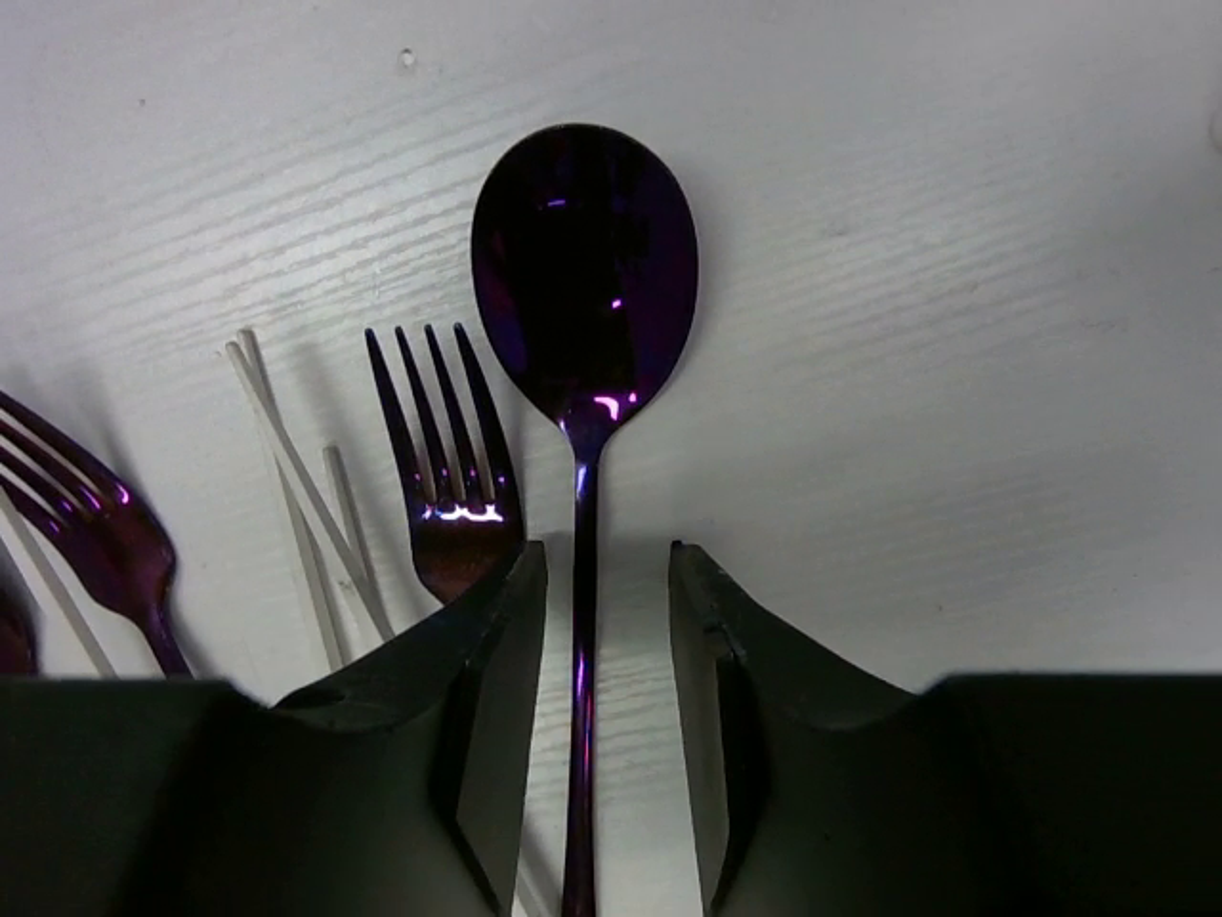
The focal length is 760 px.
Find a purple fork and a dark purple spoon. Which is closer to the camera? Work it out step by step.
Purple fork: at (90, 516), depth ≈ 15.6 cm
Dark purple spoon: at (583, 234), depth ≈ 12.1 cm
Depths: 12.1 < 15.6
Closer: dark purple spoon
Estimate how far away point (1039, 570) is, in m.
0.14
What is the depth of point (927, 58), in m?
0.13
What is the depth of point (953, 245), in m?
0.13
